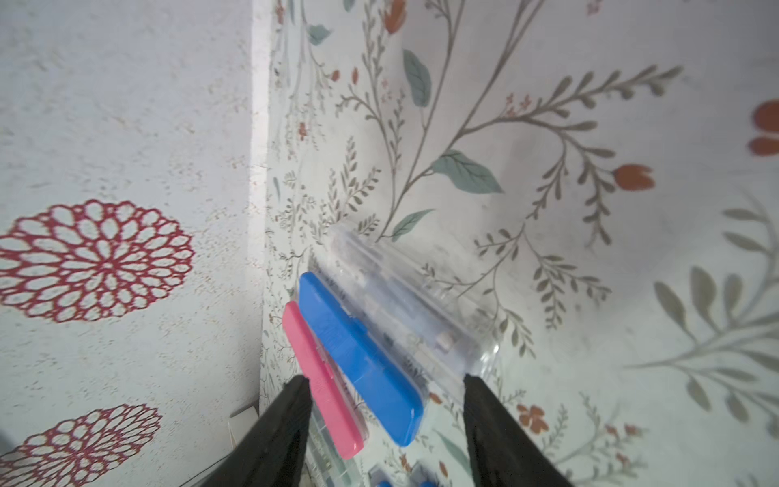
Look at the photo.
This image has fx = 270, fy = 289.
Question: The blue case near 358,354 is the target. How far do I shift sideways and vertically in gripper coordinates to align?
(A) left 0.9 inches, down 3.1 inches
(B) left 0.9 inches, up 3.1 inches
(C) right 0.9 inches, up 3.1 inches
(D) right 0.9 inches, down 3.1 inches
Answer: A

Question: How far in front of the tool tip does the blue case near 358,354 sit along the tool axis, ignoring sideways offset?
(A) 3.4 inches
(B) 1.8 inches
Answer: A

